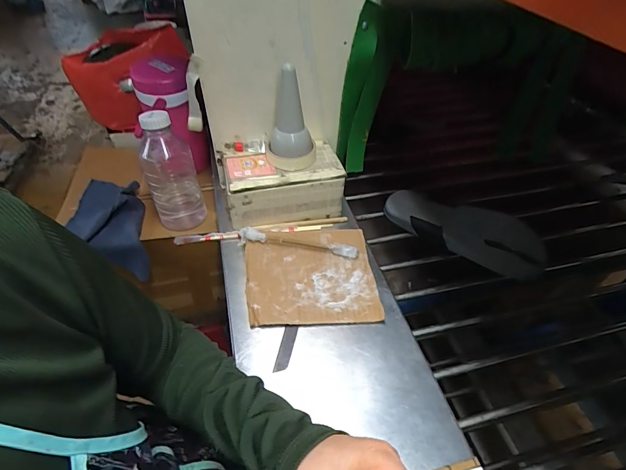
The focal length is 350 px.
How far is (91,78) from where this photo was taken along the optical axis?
80.4 cm

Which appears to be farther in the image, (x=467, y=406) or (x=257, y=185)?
(x=467, y=406)

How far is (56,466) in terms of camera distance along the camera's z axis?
185 mm

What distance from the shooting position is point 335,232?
596mm

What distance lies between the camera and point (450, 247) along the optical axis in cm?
61.6

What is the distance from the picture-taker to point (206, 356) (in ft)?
1.138

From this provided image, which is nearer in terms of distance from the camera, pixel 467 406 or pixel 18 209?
pixel 18 209

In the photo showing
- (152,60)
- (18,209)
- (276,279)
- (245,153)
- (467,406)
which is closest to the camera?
(18,209)

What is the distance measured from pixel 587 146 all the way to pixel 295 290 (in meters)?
0.898

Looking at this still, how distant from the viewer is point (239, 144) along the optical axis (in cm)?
61.2

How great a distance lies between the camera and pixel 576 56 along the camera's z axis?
0.661 m

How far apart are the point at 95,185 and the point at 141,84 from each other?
0.256m

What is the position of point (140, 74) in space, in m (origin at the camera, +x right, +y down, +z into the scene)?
(-0.330, -0.308, 0.681)

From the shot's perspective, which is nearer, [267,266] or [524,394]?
[267,266]

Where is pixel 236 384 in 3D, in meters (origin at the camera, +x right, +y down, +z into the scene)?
(-0.064, 0.125, 0.298)

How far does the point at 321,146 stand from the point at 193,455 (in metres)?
0.490

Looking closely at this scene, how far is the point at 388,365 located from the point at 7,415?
1.225 ft

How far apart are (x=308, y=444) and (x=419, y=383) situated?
0.251m

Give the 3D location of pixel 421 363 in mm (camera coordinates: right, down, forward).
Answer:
(138, 163, 453)

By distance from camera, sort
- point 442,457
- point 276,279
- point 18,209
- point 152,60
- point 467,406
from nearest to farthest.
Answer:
point 18,209 → point 442,457 → point 276,279 → point 152,60 → point 467,406

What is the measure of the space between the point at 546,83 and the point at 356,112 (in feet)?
1.367

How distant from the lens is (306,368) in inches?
17.32

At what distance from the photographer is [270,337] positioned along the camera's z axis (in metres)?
0.474
